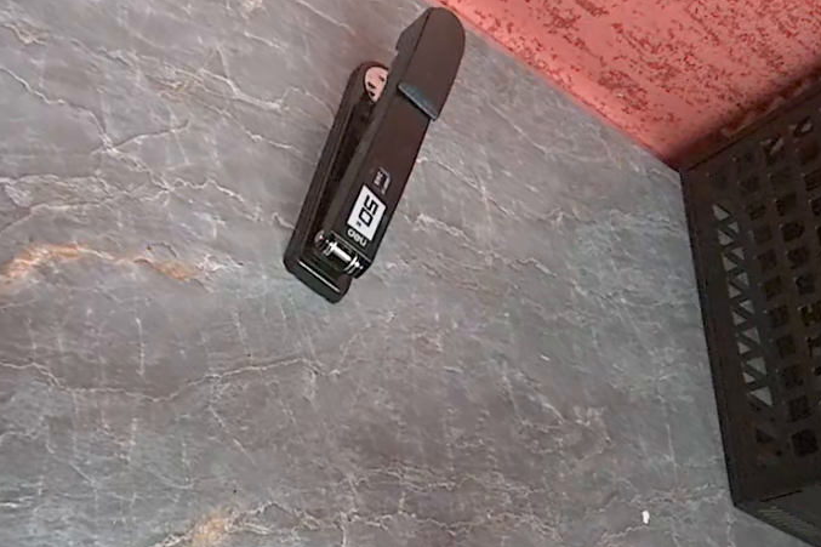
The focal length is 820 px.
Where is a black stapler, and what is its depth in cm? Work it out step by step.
Position in the image: (393, 97)
Endpoints: (308, 286), (434, 7)
Size in the image = √((434 - 308)² + (286 - 7)²) = 306 px
Actual size ≈ 14.8 cm
Distance = focal length × actual size / size in the image = 820 × 14.8 / 306 = 39.7 cm
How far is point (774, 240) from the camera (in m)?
0.545
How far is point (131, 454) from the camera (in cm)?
29.2
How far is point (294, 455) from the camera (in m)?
0.332
